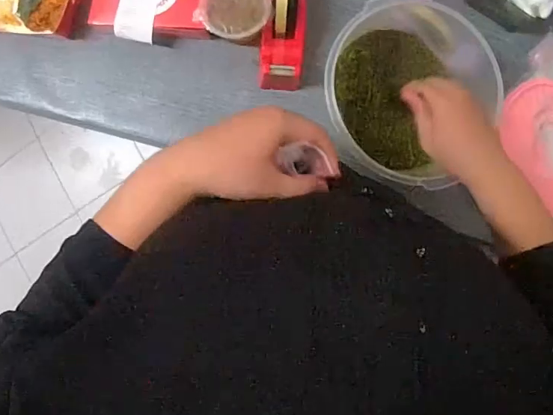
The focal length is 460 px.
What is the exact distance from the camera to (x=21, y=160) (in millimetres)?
1431

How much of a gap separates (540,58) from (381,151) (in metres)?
0.359

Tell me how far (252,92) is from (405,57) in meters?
0.232

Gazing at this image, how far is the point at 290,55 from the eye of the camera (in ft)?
1.931

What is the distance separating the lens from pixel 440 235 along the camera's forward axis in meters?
0.370

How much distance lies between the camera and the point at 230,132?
1.182 ft

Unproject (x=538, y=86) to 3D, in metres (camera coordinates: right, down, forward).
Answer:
(0.409, -0.187, 0.618)

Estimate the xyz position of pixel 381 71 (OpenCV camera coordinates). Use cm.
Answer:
(13.6, -17.5, 56.8)

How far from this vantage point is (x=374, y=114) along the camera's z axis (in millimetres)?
571

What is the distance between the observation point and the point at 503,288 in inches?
15.26

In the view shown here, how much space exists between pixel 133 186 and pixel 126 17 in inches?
13.35

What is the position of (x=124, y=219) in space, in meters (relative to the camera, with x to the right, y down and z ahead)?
(-0.123, 0.010, 0.360)

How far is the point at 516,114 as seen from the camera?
2.035ft

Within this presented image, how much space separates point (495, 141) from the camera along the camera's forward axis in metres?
0.438

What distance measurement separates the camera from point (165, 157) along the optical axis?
0.358 meters
